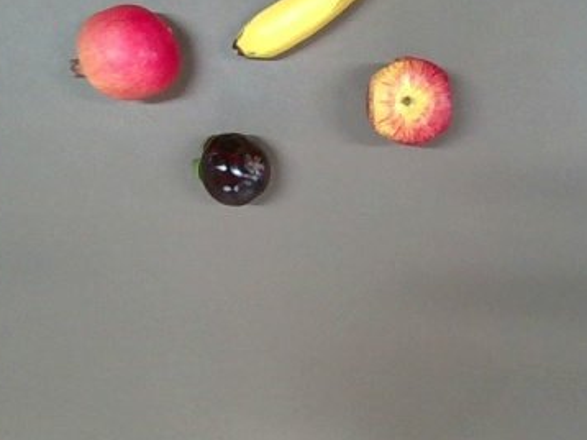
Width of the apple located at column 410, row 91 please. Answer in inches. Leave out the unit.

2.6

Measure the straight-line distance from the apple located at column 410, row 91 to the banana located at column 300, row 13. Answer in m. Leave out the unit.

0.109

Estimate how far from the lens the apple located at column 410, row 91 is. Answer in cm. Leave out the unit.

49.2

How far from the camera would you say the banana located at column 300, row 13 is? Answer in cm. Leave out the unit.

50.8

